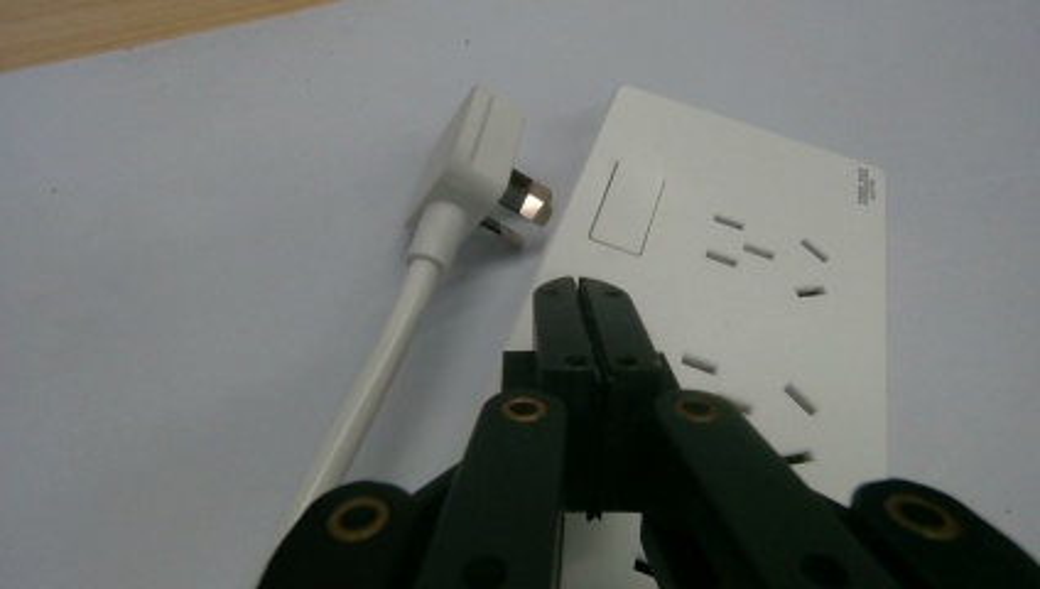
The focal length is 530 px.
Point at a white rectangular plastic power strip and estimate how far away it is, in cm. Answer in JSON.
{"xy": [724, 219], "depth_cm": 14.2}
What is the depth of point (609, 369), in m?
0.08
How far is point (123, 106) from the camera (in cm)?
17.4
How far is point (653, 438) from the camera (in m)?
0.07
